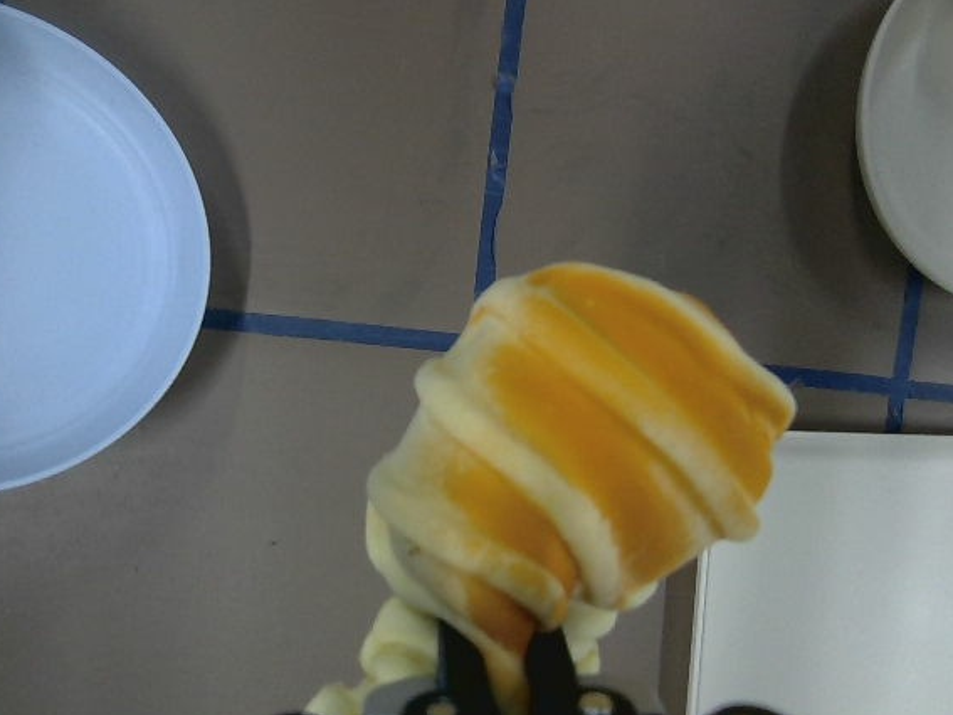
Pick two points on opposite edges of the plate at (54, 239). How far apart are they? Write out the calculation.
True size ≈ 19.1 cm
Edges: (52, 27), (52, 473)
Size in the image = 473 - 27 = 446 px
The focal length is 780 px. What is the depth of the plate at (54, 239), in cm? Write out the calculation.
Depth = focal length * true size / size in the image = 780 * 19.1 / 446 = 33.4 cm
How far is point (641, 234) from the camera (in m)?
0.403
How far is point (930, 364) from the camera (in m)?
0.433
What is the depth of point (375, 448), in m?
0.393
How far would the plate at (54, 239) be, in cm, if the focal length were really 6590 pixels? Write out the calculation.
Depth = focal length * true size / size in the image = 6590 * 19.1 / 446 = 282.2 cm
